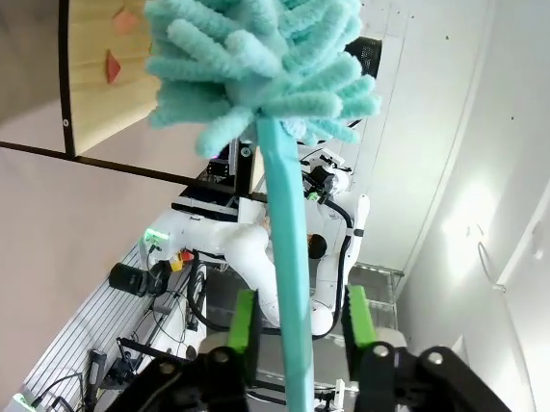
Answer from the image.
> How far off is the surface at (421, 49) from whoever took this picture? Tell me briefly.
Maybe 3.01 metres.
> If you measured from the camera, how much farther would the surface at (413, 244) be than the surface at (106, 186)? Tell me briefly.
Looks like 3.45 metres.
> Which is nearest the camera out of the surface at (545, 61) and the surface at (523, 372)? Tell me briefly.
That's the surface at (523, 372).
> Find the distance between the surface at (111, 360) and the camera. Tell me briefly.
It's about 0.98 metres away.
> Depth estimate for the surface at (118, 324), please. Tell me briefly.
It's roughly 1.02 metres from the lens.
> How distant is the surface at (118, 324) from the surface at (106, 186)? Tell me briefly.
Close to 0.61 metres.
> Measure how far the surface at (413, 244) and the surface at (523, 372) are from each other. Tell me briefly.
2.63 metres
